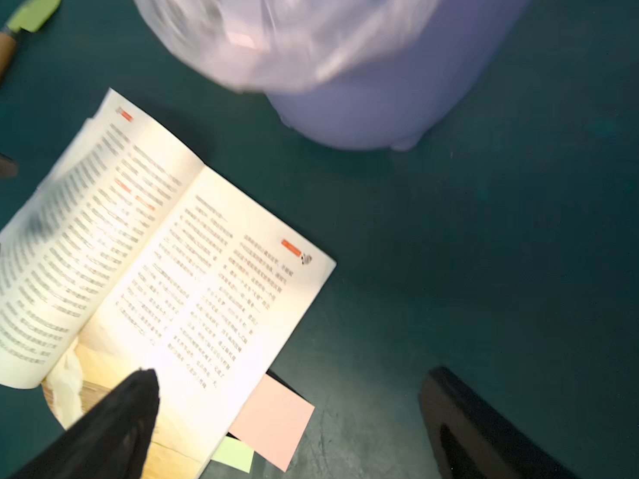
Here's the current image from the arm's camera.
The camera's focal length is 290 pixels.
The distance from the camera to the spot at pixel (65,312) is 26.1 centimetres.
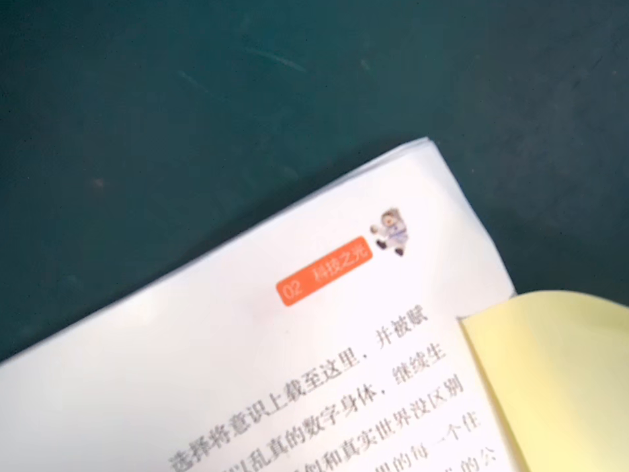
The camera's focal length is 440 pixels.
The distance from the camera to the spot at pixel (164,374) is 9.4 centimetres.
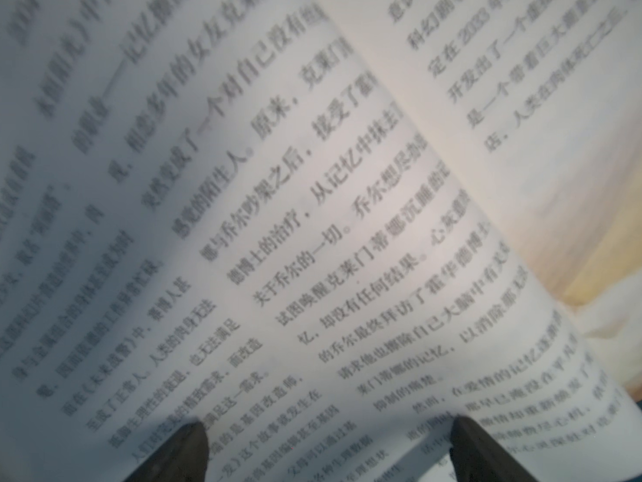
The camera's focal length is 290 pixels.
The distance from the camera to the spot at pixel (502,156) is 8.0 centimetres.
